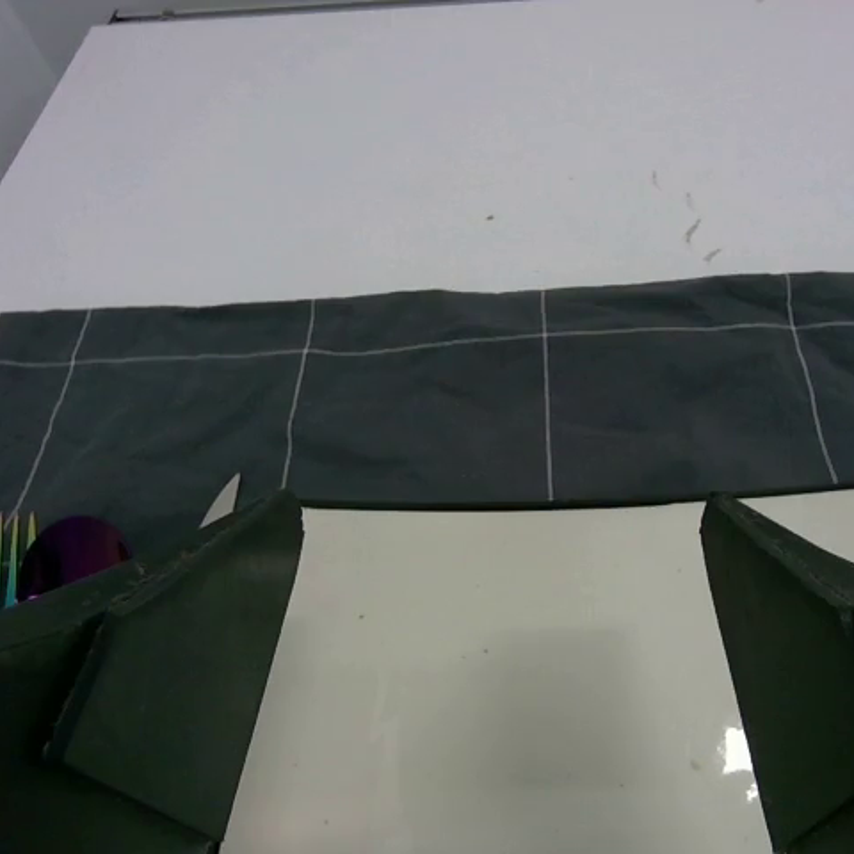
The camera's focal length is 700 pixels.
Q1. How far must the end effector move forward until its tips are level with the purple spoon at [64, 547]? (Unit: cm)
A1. 3.2

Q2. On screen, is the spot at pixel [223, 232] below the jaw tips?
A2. no

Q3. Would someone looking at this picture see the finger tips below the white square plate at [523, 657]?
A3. no

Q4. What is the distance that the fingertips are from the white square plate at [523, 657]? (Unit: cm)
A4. 7.7

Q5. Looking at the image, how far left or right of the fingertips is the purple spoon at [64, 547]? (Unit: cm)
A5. left: 14.1

